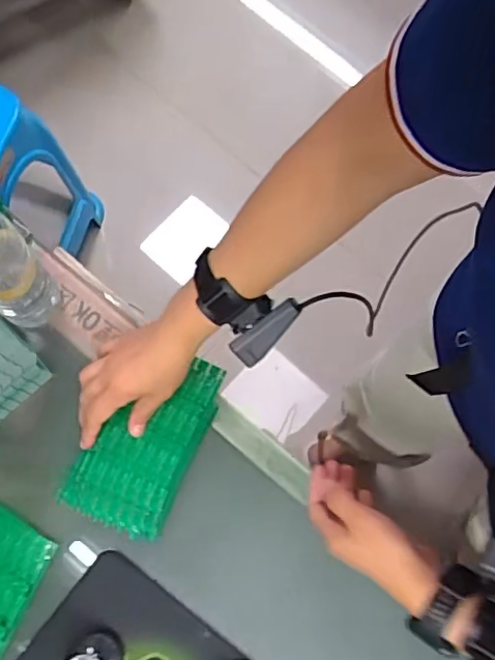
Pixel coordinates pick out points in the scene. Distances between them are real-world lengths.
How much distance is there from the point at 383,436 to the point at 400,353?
0.402ft

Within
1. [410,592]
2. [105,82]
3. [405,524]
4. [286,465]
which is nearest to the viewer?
[410,592]

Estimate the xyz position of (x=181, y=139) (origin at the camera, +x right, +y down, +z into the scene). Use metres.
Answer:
(-0.241, -0.693, 2.226)

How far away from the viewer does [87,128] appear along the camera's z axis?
6.441 ft

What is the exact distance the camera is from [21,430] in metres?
0.68

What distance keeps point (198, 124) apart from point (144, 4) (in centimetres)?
53.7

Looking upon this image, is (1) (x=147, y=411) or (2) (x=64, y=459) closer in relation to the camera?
(1) (x=147, y=411)

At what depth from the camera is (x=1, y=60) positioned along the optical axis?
1594 millimetres

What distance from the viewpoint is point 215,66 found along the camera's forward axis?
6.503 feet

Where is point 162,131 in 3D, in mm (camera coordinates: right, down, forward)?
(-299, -690, 2122)

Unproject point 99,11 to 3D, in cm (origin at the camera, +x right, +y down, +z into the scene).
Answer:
(-38.1, -81.6, 157.7)

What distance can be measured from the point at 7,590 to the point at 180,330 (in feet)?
1.00

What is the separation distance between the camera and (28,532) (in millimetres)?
577

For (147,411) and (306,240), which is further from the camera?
(147,411)

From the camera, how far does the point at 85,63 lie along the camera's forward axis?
67.21 inches

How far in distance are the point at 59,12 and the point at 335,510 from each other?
148.3 centimetres

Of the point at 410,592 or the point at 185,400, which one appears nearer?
the point at 410,592

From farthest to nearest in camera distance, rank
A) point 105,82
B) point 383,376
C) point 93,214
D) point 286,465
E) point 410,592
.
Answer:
1. point 105,82
2. point 93,214
3. point 383,376
4. point 286,465
5. point 410,592

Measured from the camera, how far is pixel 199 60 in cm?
191.9

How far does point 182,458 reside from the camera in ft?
1.92

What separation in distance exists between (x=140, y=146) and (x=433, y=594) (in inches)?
78.01

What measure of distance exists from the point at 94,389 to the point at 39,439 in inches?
6.62

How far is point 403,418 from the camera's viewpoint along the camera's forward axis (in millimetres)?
776
